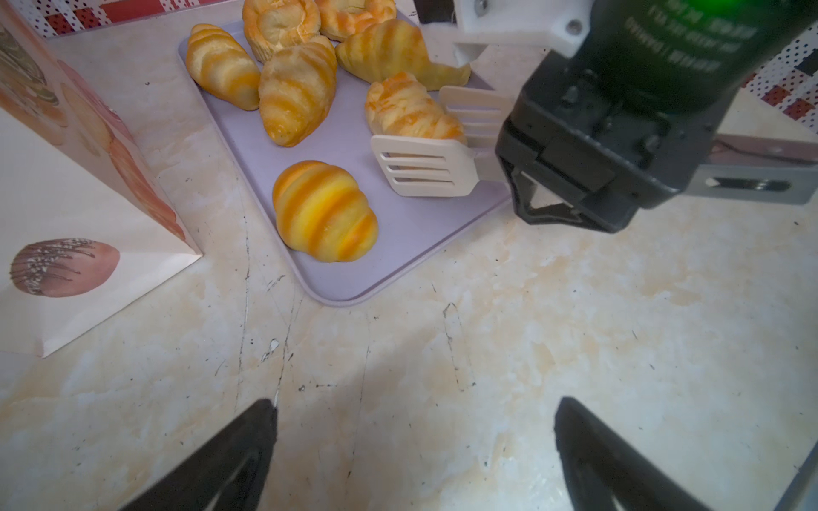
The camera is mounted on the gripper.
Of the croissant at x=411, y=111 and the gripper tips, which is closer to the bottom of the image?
the gripper tips
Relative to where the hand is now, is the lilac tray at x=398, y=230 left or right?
left
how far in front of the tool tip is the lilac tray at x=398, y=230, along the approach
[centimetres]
16.5 cm
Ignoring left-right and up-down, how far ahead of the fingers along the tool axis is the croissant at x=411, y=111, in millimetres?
185 mm
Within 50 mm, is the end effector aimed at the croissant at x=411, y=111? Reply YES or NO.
NO
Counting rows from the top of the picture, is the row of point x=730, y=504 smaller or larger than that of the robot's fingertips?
larger
